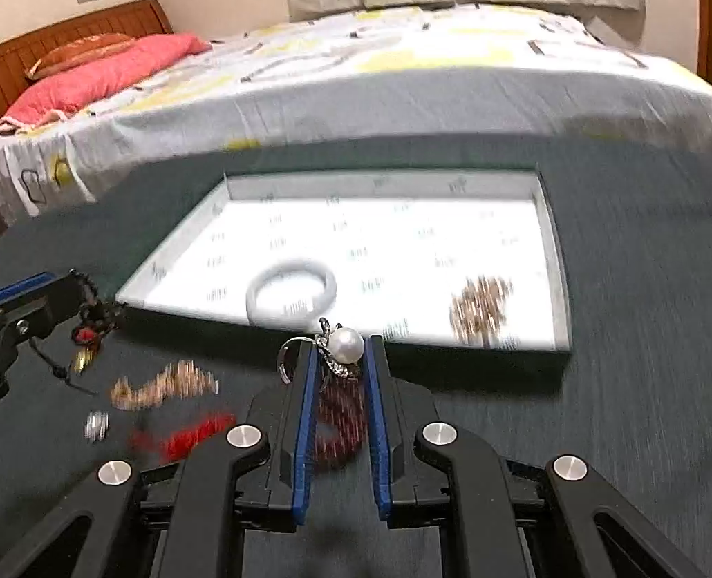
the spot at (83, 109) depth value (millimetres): 982
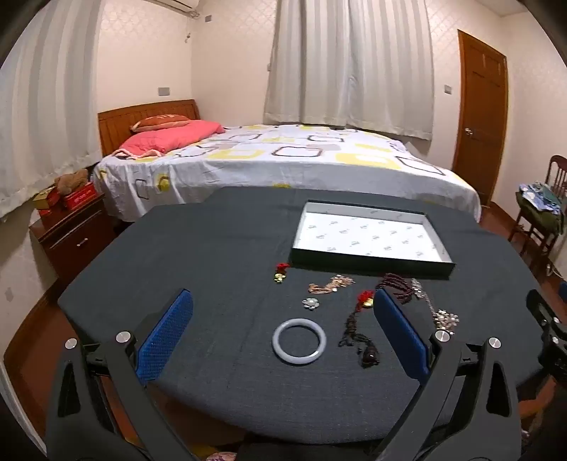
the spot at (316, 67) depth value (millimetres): 1589
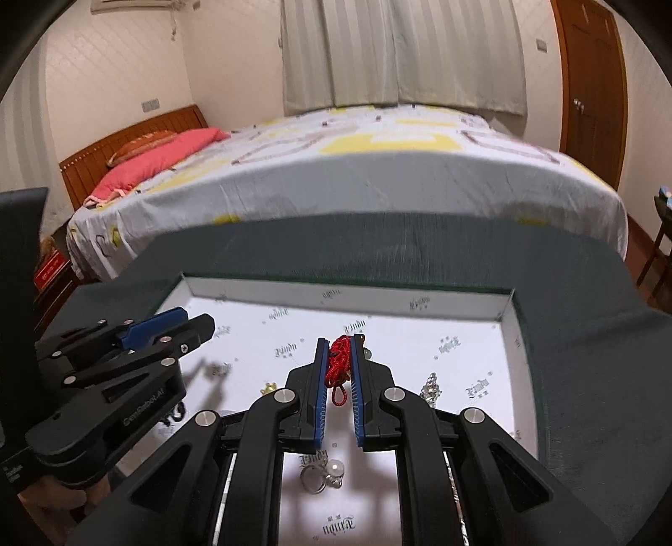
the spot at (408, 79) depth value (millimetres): 1208
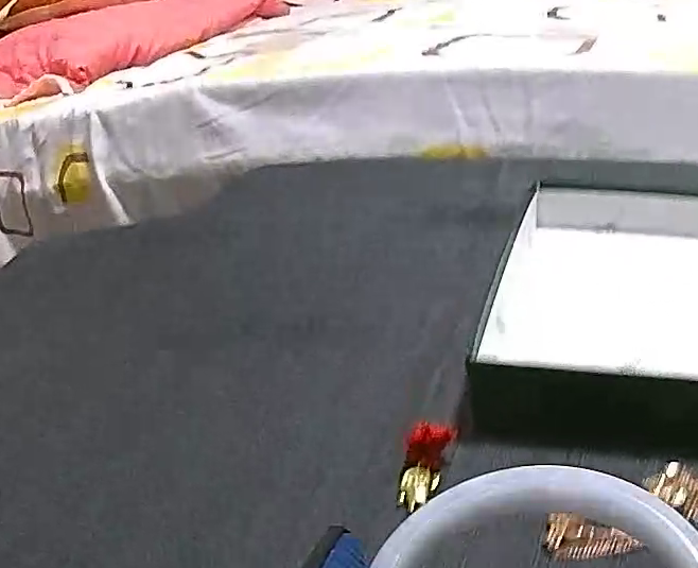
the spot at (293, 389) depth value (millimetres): 324
